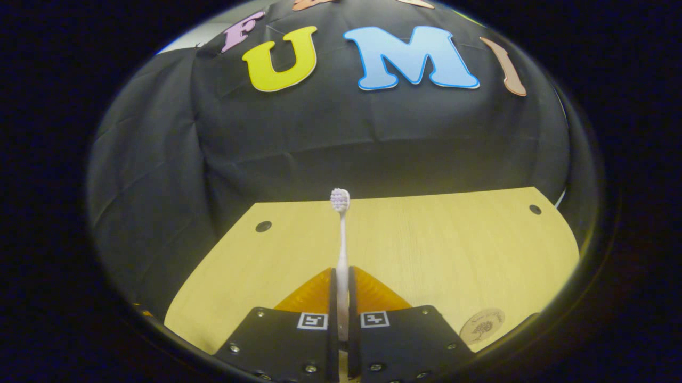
From the camera, how far is the toothbrush seen at [343, 265]?
a. 14 cm
b. 28 cm
c. 8 cm
d. 4 cm
a. 14 cm
What depth would a depth sensor at the camera report for the spot at [477, 201]?
a. 77 cm
b. 144 cm
c. 41 cm
c. 41 cm
Range to the spot at [433, 277]?
a. 55 cm
b. 12 cm
c. 25 cm
c. 25 cm
Work out whether the spot at [289, 291] or the spot at [422, 144] is the more distant one.
a. the spot at [422, 144]
b. the spot at [289, 291]
a. the spot at [422, 144]
How far from the camera would you say the spot at [314, 216] is?
a. 35 cm
b. 52 cm
c. 24 cm
b. 52 cm
What depth would a depth sensor at the camera report for the spot at [253, 145]?
a. 18 cm
b. 58 cm
c. 10 cm
d. 33 cm
b. 58 cm
